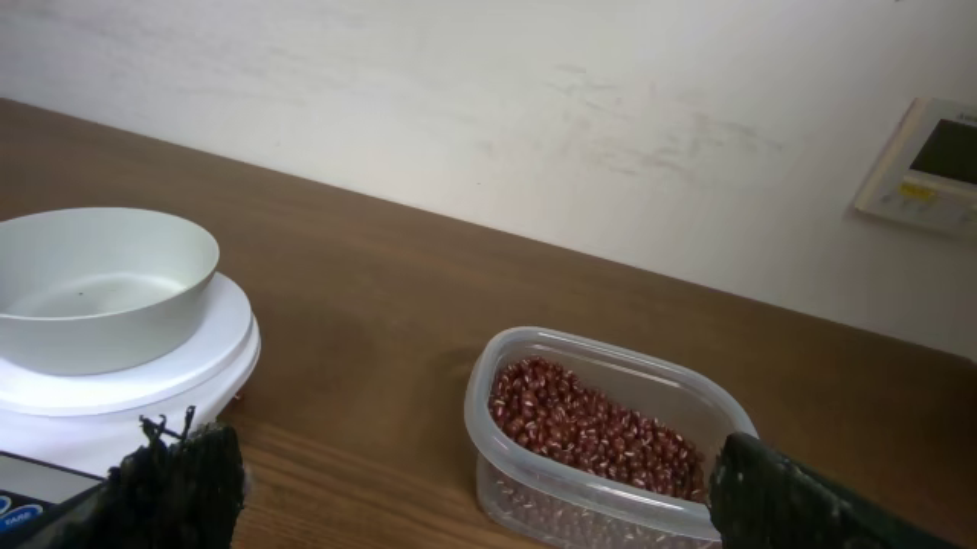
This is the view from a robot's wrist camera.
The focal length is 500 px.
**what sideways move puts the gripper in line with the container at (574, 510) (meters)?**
About 0.044 meters to the right, I think.

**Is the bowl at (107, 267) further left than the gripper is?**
yes

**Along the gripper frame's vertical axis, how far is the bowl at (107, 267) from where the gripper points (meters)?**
The gripper should go 0.057 meters down.

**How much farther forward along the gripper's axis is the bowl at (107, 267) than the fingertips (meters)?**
0.216 meters from the fingertips.

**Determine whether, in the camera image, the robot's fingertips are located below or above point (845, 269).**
In the camera image, the robot's fingertips are below point (845, 269).

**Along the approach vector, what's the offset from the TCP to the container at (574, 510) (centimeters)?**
About 10.0 centimeters, forward only.

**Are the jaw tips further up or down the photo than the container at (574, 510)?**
In the photo, the jaw tips appear further up.

